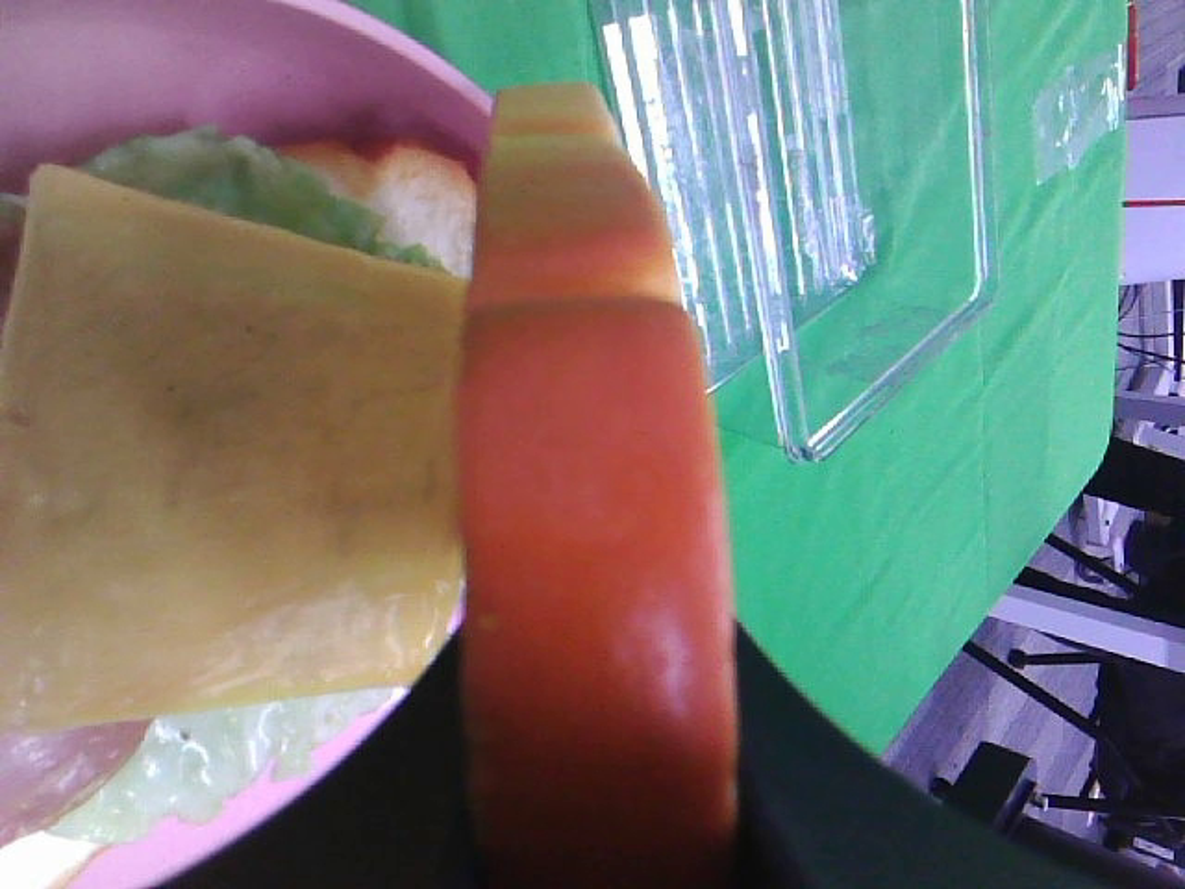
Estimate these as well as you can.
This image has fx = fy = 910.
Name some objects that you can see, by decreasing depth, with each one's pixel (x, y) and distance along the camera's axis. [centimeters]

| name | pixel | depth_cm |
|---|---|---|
| clear plastic container | [817, 167] | 32.3 |
| bread slice | [424, 197] | 17.9 |
| green lettuce | [243, 178] | 15.2 |
| cheese slice | [228, 475] | 14.9 |
| pink plate | [78, 78] | 13.9 |

